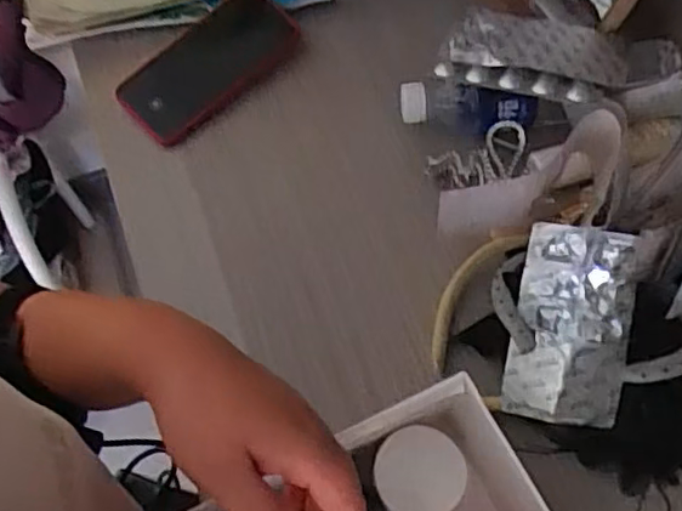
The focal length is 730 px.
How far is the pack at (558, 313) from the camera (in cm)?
50.2
